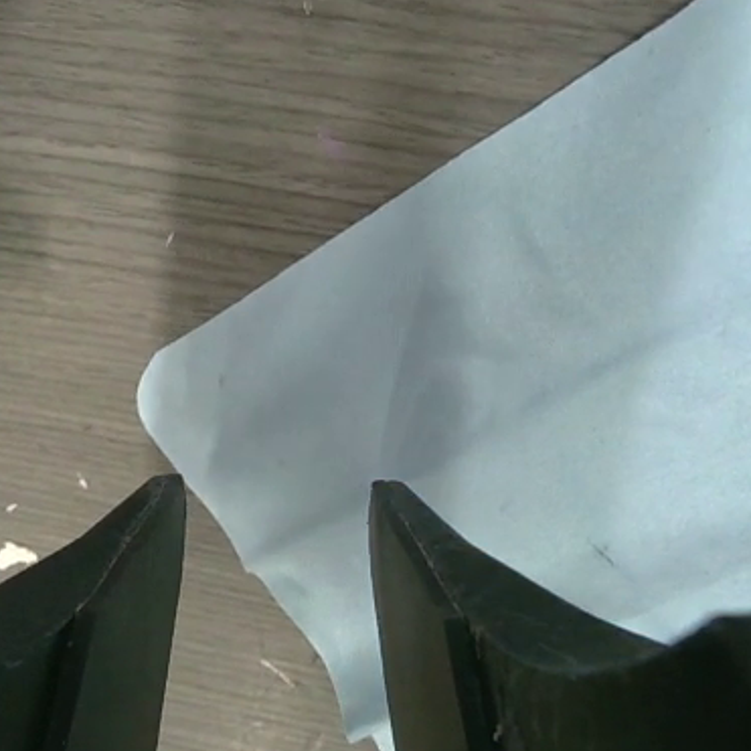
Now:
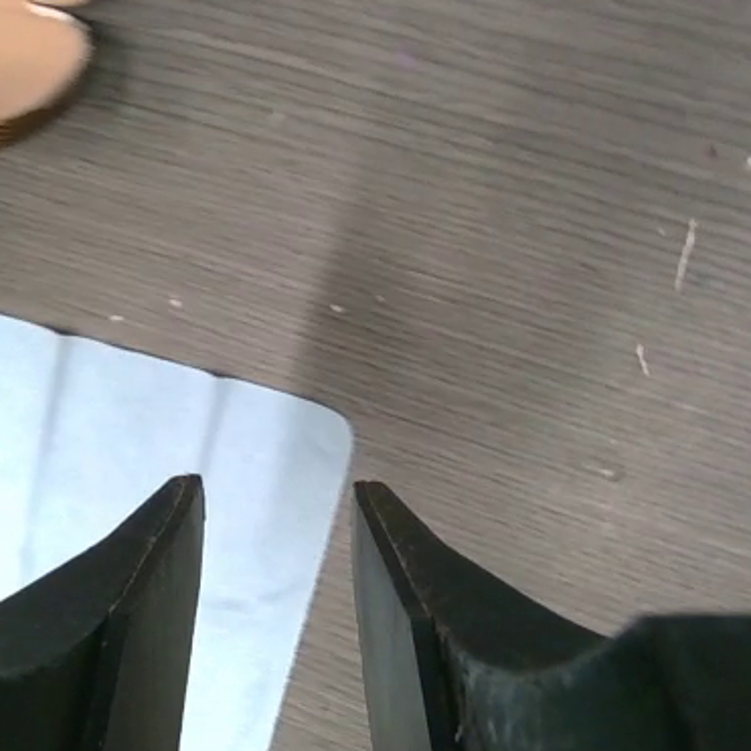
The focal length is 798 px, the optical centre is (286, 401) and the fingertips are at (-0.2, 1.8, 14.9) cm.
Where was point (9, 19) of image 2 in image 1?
out of view
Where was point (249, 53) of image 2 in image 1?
[113, 159]
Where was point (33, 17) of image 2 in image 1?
out of view
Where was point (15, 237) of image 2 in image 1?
out of view
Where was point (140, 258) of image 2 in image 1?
[25, 433]
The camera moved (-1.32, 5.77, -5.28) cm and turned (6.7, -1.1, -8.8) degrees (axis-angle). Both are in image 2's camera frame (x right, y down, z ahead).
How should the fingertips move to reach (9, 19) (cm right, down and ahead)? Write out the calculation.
In image 1: out of view, so can't triangulate
Depth ≈ 20.5 cm
Right of the camera = (x - centre x) × depth / focal length = (9 - 286) × 20.5 / 798 = -7.1 cm
Down from the camera = (y - centre y) × depth / focal length = (19 - 401) × 20.5 / 798 = -9.8 cm
Offset = (right, down, depth) - fingertips = (-7.1, -9.8, 20.5) - (-0.2, 1.8, 14.9) = (-6.9, -11.6, 5.6) cm
If I closed now, would that point be between the fingertips? no
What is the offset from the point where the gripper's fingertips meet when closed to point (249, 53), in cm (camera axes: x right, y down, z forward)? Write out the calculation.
In image 1: (113, 159)
Lens distortion: small
Without the rotation = (113, 159) rotated by (-6.7, 1.1, 8.8) degrees = (164, 237)
Parallax in y = 237 - 53 = 184 px
Pixels from centre = 237 - 401 = -164 px
Depth = (focal length × move down - pixels from centre × move ahead) / parallax = (798 × 5.77 - (-164) × (-5.28)) / 184 = (4604.46 - 865.92) / 184 = 3738.54 / 184 = 20.3 cm
Right of the camera = (x - centre x) × depth / focal length = (249 - 286) × 20.3 / 798 = -0.9 cm
Down from the camera = (y - centre y) × depth / focal length = (53 - 401) × 20.3 / 798 = -8.9 cm
Offset = (right, down, depth) - fingertips = (-0.9, -8.9, 20.3) - (-0.2, 1.8, 14.9) = (-0.7, -10.7, 5.4) cm
If I closed now, would that point be between the fingertips? no
